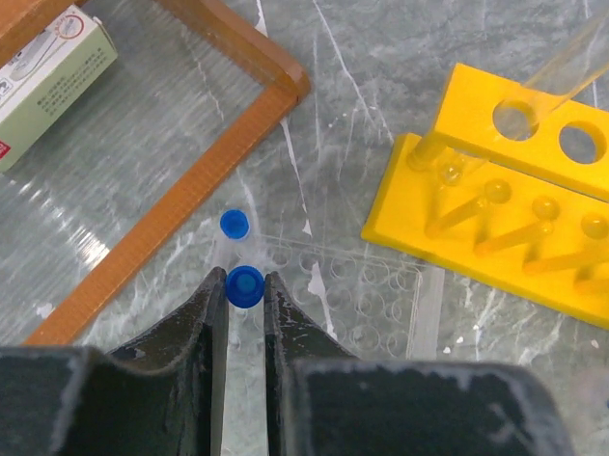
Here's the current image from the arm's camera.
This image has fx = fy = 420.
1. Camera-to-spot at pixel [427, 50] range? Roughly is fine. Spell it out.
thirty-one centimetres
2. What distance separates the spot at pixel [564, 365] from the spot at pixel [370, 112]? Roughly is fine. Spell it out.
twenty-one centimetres
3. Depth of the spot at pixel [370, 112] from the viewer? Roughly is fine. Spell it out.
thirty centimetres
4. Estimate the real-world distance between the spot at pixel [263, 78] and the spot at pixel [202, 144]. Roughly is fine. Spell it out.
six centimetres
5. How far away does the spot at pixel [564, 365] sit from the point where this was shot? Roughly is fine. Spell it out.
twenty-seven centimetres
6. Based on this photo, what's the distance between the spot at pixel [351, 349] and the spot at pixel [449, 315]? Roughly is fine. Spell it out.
seven centimetres
